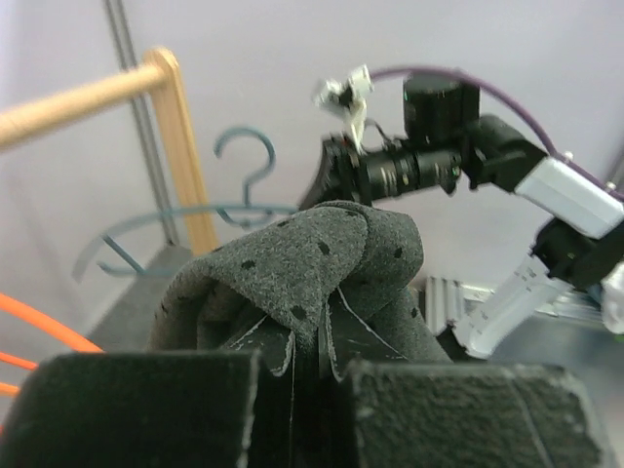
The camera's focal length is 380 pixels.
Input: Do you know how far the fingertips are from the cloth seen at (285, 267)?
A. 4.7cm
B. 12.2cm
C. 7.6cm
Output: A
